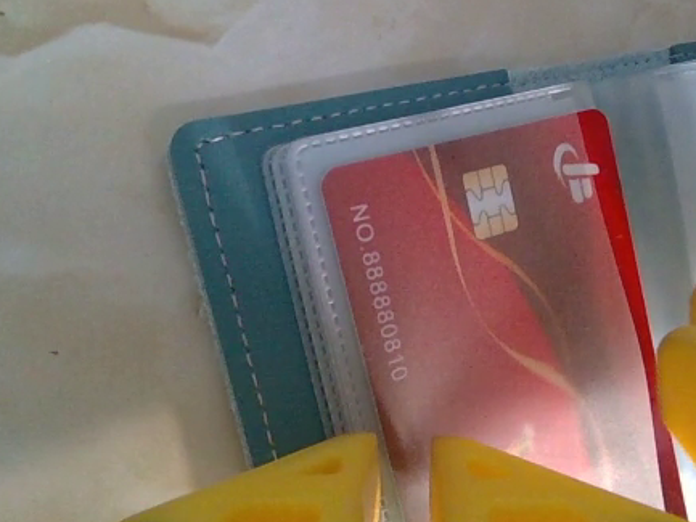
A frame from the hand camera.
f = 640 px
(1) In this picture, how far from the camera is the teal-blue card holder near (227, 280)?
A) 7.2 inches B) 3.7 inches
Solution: B
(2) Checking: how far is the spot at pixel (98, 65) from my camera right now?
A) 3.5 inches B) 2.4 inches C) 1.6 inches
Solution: A
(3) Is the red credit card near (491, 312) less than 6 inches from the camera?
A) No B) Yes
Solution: B
